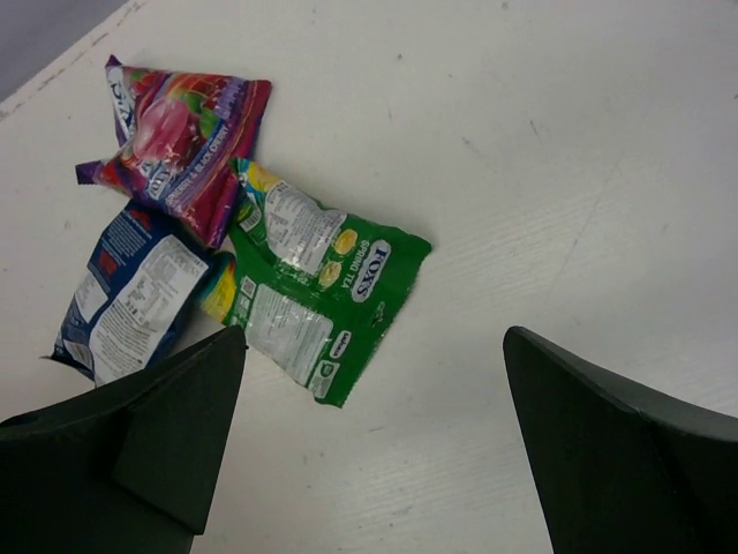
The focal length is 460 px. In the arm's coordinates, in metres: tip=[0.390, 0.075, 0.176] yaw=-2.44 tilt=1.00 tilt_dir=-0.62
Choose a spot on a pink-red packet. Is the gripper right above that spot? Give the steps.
Pink-red packet: pixel (182, 124)
Spot straight below the gripper: (465, 329)
Error right in the image: about -0.193 m
Error up in the image: about 0.147 m
Image right, in the arm's axes = (cos(yaw), sin(yaw)) = (cos(-2.44), sin(-2.44)) = (-0.764, -0.645)
Image up, in the arm's axes = (-sin(yaw), cos(yaw)) = (0.645, -0.764)
Move = error right * image right + error up * image up = -0.193 * (-0.764, -0.645) + 0.147 * (0.645, -0.764) = (0.242, 0.012) m
New position = tip + move = (0.390, 0.075) + (0.242, 0.012) = (0.632, 0.087) m
Length of the move = sqrt(0.242^2 + 0.012^2) = 0.242 m
Lined up (within 0.02 m)? 0.242 >= 0.02, so no
